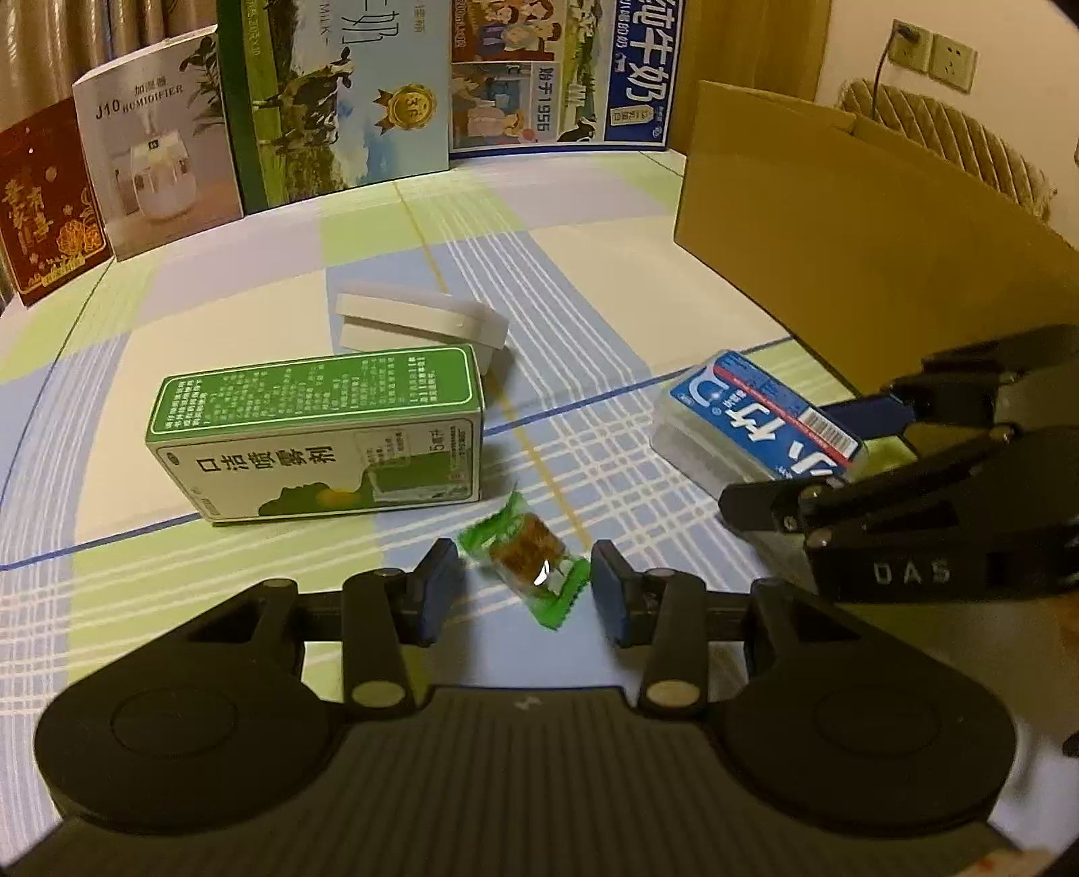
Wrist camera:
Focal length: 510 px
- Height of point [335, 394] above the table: 5.3 cm
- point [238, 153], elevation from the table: 6.1 cm
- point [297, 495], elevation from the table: 1.6 cm
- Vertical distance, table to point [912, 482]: 7.7 cm
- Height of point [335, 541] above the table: 0.0 cm
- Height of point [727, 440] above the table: 3.0 cm
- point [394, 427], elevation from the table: 4.6 cm
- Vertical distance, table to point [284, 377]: 5.5 cm
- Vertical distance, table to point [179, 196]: 4.1 cm
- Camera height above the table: 15.7 cm
